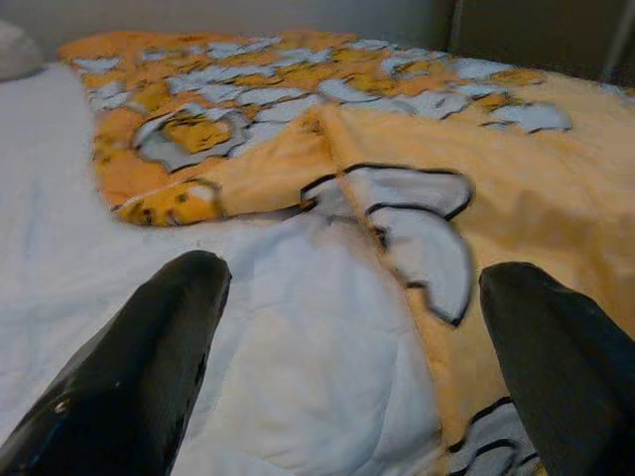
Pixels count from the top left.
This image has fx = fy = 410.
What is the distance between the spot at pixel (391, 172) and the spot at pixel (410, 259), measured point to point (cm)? ~8.7 centimetres
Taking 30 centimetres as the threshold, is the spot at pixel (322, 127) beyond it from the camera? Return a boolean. true
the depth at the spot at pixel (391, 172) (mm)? ~366 millimetres
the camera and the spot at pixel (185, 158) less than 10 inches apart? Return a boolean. false
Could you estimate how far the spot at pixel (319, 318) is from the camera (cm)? ~30.4 centimetres
